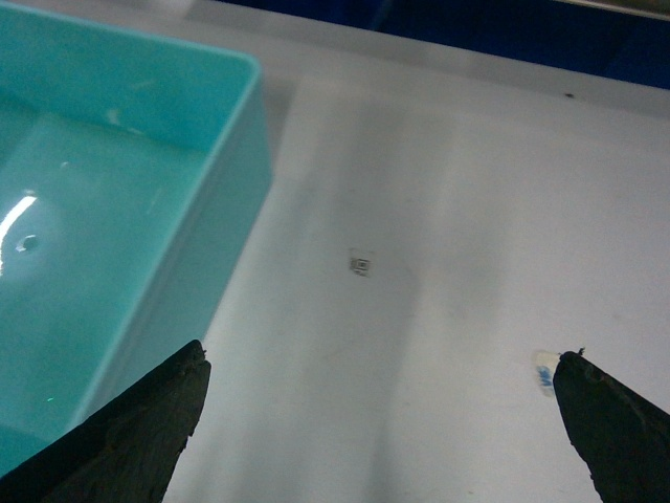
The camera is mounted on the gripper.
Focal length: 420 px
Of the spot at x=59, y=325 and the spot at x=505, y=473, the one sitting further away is the spot at x=59, y=325.
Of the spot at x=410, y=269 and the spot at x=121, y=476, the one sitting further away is the spot at x=410, y=269.
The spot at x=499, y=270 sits 29.6 cm from the camera.
